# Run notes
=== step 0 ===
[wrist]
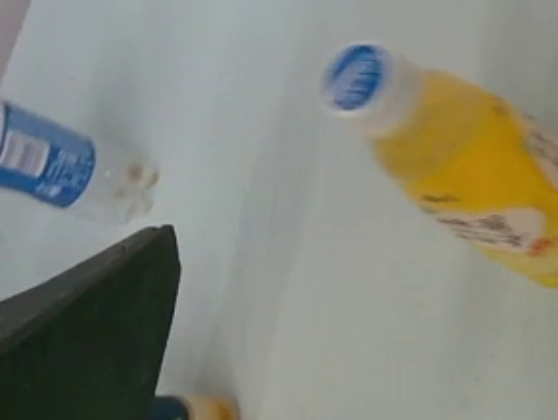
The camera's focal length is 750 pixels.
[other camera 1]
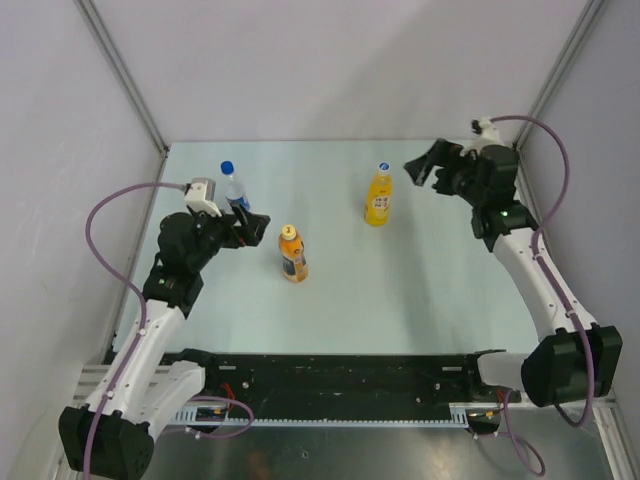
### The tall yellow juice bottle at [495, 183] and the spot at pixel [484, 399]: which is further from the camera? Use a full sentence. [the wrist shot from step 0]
Out of the tall yellow juice bottle at [495, 183] and the spot at pixel [484, 399], the one further from the camera is the spot at pixel [484, 399].

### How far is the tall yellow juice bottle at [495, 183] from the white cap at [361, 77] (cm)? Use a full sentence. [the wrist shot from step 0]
The distance separating the tall yellow juice bottle at [495, 183] and the white cap at [361, 77] is roughly 8.1 cm.

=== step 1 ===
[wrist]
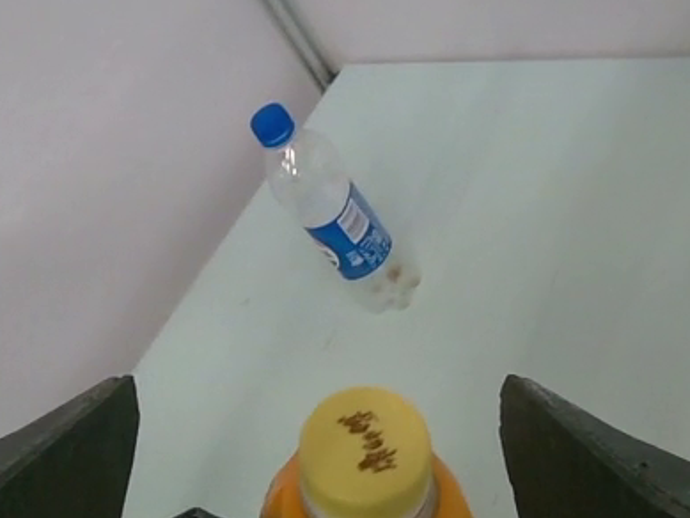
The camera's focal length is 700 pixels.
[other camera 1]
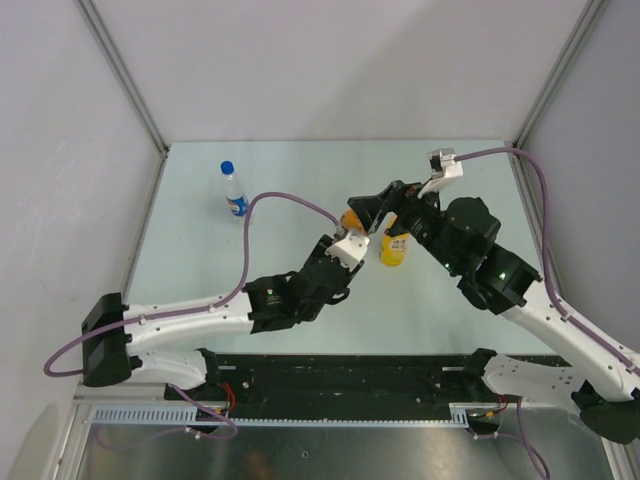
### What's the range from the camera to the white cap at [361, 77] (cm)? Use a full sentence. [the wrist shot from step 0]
The distance between the lens and the white cap at [361, 77] is 25.4 cm.

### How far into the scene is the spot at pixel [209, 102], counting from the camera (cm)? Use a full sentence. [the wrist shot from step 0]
The distance from the camera to the spot at pixel [209, 102] is 64.6 cm.

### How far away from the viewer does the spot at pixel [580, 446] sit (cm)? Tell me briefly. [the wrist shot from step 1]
The spot at pixel [580, 446] sits 10.4 cm from the camera.

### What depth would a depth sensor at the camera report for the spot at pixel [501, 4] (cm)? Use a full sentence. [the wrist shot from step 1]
Judging by eye, the spot at pixel [501, 4] is 75.8 cm from the camera.

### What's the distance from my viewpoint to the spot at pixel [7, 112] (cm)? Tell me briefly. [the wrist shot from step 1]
The spot at pixel [7, 112] sits 72.0 cm from the camera.

